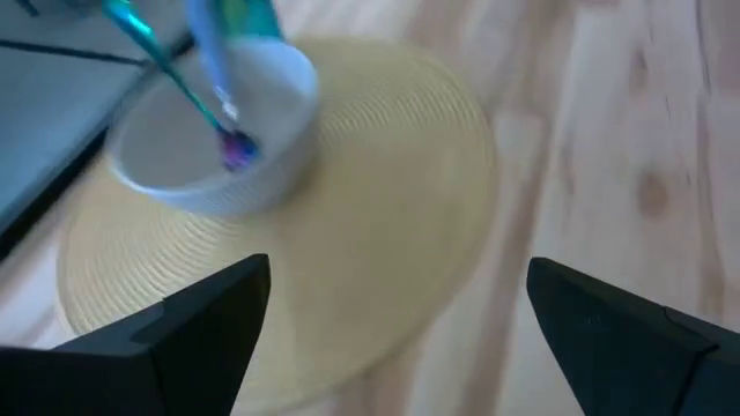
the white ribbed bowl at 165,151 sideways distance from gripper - 17.6 centimeters left
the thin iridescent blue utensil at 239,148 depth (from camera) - 31.2 centimeters
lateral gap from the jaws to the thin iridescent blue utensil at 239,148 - 12.2 centimeters left
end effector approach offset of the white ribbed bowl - 19.9 centimeters
